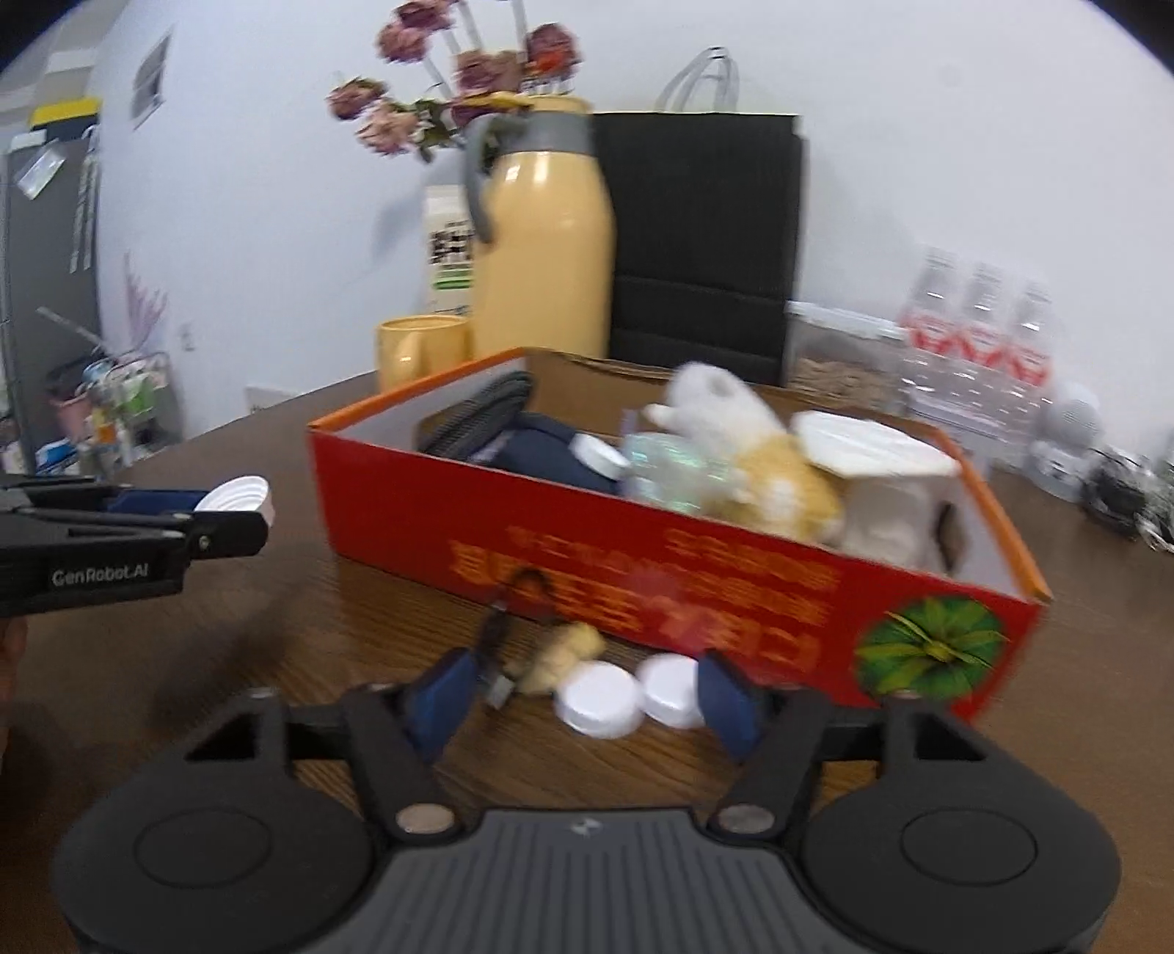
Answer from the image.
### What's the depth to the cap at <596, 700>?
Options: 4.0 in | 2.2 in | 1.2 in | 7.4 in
7.4 in

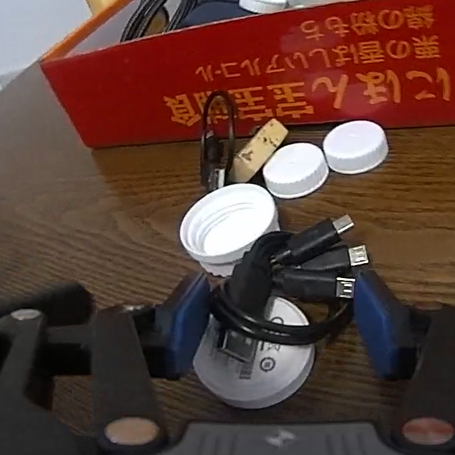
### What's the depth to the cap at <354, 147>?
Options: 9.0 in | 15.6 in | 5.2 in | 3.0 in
9.0 in

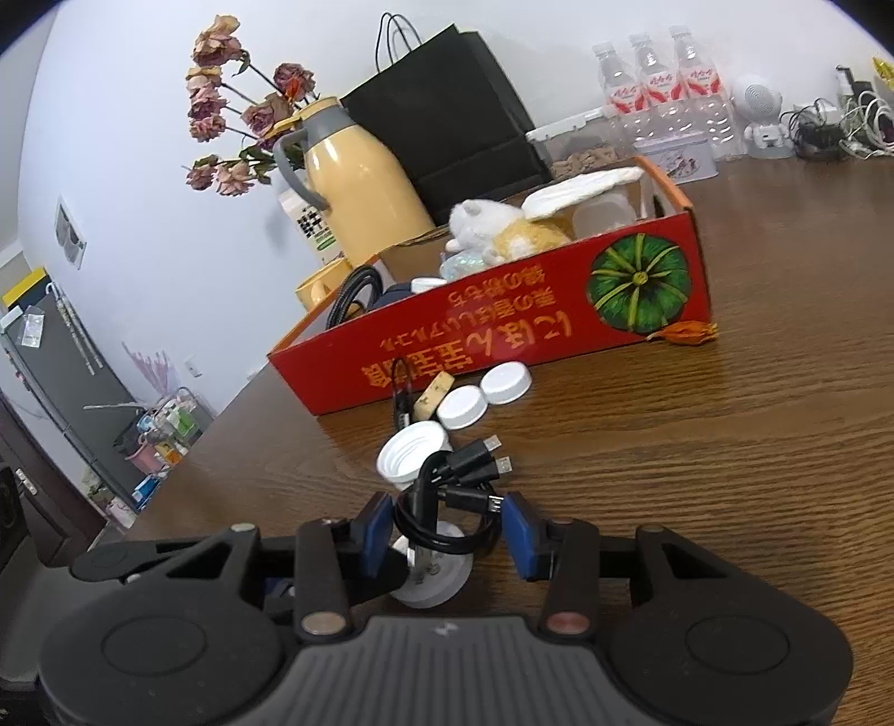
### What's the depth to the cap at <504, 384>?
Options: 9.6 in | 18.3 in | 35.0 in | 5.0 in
9.6 in

